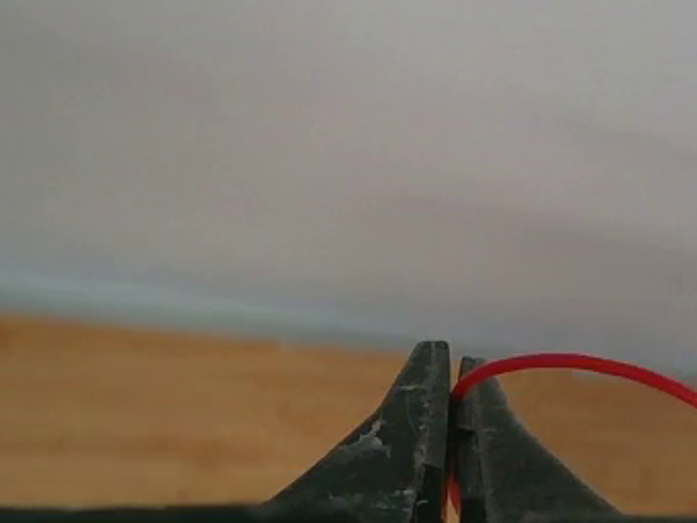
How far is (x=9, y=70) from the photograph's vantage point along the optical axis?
1.444 ft

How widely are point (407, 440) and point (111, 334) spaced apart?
0.507 m

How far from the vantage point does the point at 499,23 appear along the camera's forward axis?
0.444 meters

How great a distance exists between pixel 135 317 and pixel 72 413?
0.087 m

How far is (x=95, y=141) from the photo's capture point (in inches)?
19.11

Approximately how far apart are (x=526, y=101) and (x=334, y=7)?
0.139 m

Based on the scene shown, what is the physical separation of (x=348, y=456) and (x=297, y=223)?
0.471 metres

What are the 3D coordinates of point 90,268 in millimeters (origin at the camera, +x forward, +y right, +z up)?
(572, -174, -5)

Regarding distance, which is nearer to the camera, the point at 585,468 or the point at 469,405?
the point at 469,405

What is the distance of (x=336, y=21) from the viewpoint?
1.424ft

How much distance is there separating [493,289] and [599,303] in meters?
0.112

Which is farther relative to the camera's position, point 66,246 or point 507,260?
point 507,260

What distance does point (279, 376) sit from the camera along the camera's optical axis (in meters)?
0.605

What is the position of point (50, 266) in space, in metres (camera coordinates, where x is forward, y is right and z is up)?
(0.568, -0.199, -0.004)

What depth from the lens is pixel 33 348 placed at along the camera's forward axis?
0.547 metres

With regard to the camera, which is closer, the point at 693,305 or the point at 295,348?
the point at 295,348

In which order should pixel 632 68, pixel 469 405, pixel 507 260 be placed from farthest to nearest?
pixel 507 260
pixel 632 68
pixel 469 405

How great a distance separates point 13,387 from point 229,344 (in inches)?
5.75

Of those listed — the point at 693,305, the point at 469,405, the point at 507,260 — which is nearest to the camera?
the point at 469,405

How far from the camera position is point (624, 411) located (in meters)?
0.723

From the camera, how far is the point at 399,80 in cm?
46.9

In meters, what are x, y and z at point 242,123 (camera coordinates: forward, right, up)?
(0.484, -0.061, 0.081)

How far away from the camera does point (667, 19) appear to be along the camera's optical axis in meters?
0.452
